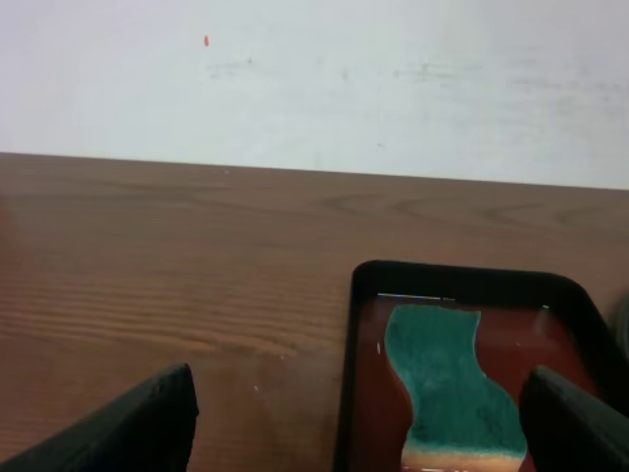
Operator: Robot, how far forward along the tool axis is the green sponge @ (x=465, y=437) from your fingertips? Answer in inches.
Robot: About 3.8 in.
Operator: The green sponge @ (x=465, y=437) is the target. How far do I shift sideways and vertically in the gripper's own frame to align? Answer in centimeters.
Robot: Go 6.1 cm to the right and 13.6 cm down.
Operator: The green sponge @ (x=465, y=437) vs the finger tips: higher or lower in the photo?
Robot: The green sponge @ (x=465, y=437) is lower in the photo.
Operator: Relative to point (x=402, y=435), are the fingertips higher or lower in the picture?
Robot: In the picture, the fingertips appear higher than point (x=402, y=435).
